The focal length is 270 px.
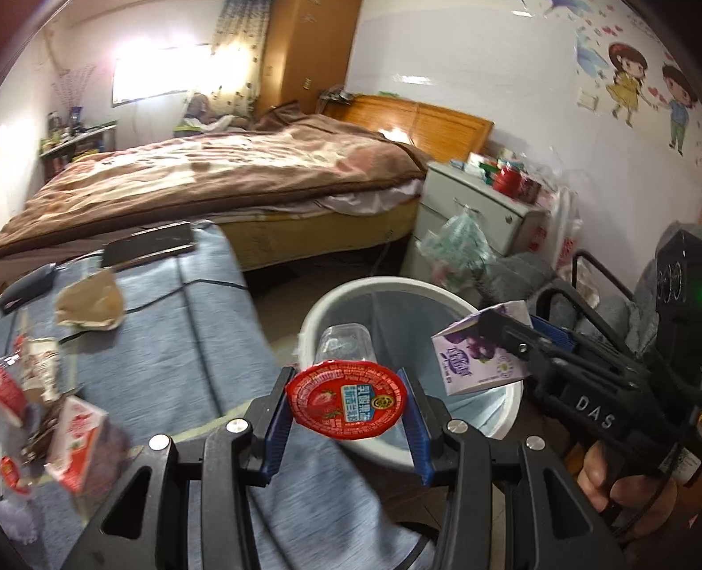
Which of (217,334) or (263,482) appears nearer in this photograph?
(263,482)

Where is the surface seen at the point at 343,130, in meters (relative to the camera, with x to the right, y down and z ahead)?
(-0.044, -0.931, 1.452)

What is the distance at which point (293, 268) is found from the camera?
1.17 metres

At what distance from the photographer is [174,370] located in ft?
0.63

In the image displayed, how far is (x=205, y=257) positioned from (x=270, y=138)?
1.53 meters

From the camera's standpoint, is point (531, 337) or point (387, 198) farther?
point (387, 198)

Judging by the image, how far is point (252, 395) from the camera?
0.19 m

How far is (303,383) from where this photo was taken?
0.295 feet

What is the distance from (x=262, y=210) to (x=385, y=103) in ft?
4.18

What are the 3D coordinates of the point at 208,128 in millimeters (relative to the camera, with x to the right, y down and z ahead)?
(-1199, -1365, 1831)

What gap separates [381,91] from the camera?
5.110ft

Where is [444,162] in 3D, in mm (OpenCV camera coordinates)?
(458, -611, 1202)

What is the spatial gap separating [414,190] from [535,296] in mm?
604

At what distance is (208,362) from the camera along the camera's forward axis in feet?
0.67

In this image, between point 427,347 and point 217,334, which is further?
point 427,347

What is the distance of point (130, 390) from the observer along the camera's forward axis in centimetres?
16.4

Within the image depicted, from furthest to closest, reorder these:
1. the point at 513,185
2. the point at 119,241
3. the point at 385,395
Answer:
the point at 513,185 → the point at 119,241 → the point at 385,395

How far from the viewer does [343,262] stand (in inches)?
48.86

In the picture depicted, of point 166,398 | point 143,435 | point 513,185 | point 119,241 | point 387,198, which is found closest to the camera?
point 143,435

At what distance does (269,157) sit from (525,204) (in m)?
1.04

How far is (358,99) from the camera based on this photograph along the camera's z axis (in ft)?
5.34

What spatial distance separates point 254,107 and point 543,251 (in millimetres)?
2641

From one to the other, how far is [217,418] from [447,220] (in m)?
0.89
